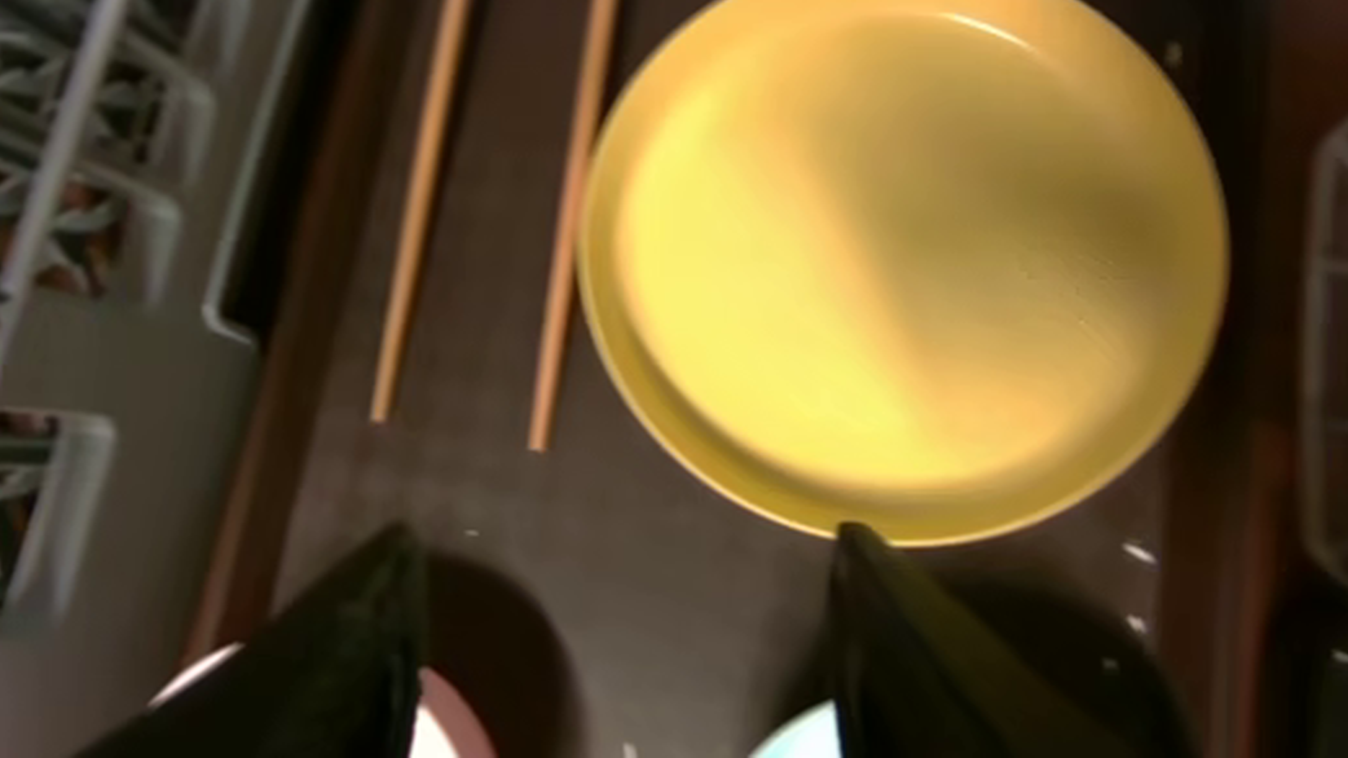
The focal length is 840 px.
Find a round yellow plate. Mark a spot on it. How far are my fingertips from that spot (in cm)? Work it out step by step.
Where the fingertips would meet: pixel (614, 597), depth ≈ 9.5 cm
Round yellow plate: pixel (901, 257), depth ≈ 26.5 cm
Ahead = object depth - fingertip depth = 26.5 - 9.5 = 17.0 cm
Right of the fingertips ≈ 9.0 cm
Down from the fingertips ≈ -4.5 cm
Distance = sqrt(ahead^2 + right^2 + down^2) = sqrt(17.0^2 + 9.0^2 + (-4.5)^2) = 19.8 cm
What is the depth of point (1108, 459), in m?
0.230
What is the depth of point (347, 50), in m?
0.322
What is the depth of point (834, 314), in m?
0.266
